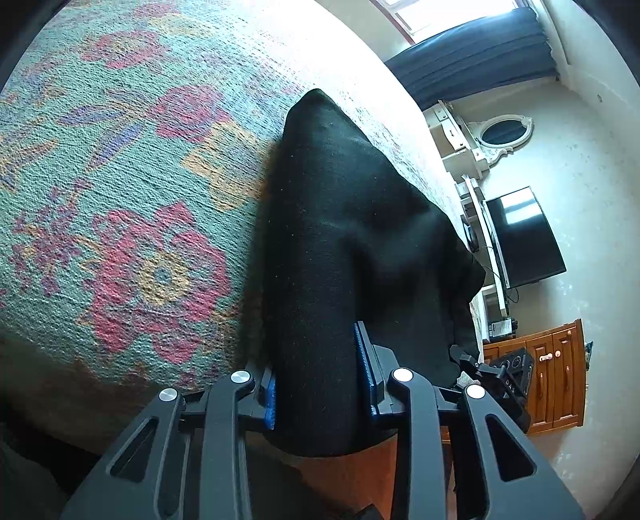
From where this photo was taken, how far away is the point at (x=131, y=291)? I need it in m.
0.061 metres
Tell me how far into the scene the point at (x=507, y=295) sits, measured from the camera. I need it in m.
1.412 metres
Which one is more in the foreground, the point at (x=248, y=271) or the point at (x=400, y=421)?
the point at (x=400, y=421)
